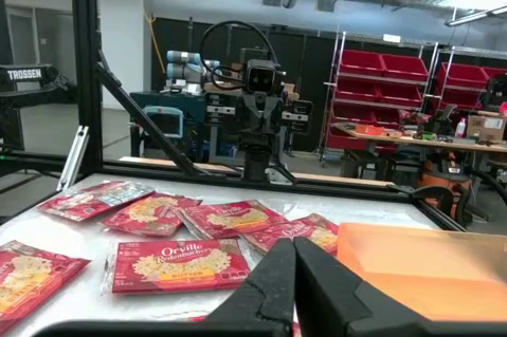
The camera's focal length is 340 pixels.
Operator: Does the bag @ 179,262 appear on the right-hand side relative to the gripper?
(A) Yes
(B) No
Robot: (B) No
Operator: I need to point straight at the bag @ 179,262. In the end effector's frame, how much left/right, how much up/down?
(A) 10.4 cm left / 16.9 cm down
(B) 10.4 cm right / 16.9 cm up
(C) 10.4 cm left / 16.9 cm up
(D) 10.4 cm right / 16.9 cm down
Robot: (A) 10.4 cm left / 16.9 cm down
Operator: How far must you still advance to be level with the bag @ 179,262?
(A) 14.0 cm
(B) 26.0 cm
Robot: (B) 26.0 cm
